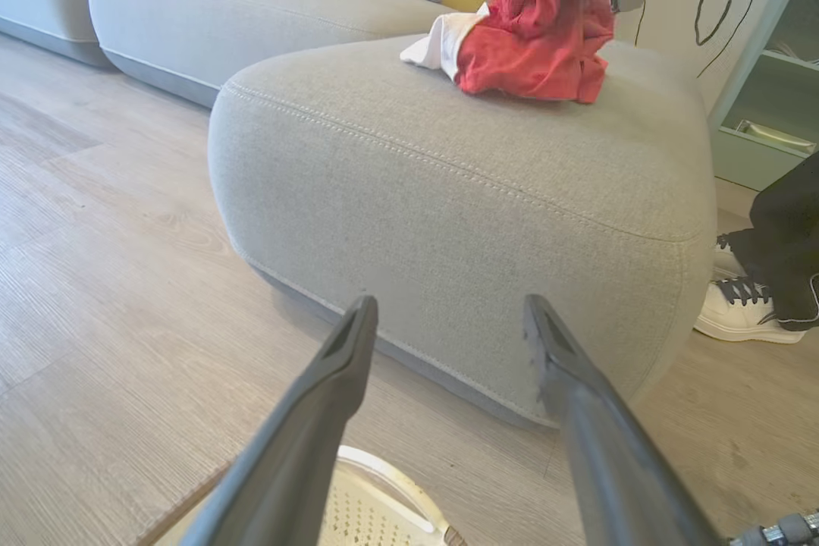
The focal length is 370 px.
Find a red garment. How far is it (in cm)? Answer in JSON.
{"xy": [528, 48], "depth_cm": 33.5}
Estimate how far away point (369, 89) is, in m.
0.36
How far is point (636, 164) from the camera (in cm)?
31.6
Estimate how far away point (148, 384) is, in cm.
45.8
